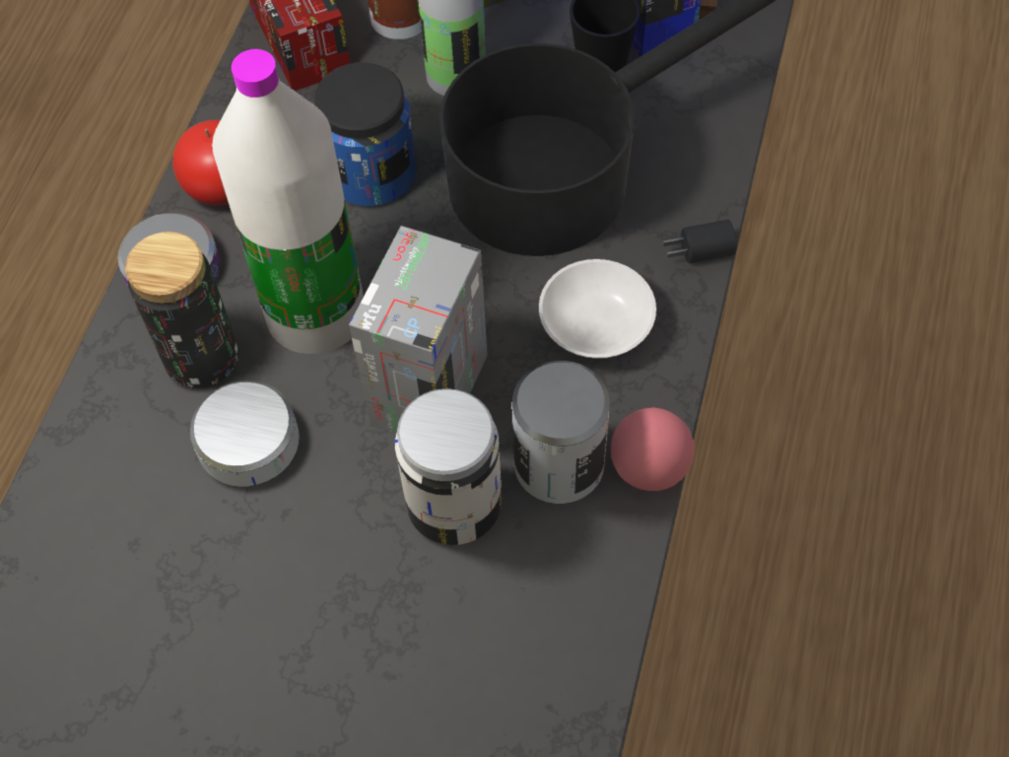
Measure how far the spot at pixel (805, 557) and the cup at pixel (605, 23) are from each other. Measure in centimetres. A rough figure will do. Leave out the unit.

102

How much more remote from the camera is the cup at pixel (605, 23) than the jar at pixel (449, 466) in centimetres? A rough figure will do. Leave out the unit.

34

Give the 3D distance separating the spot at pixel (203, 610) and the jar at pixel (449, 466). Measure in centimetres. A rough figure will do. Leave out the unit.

24

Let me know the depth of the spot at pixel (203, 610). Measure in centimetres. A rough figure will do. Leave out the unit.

109

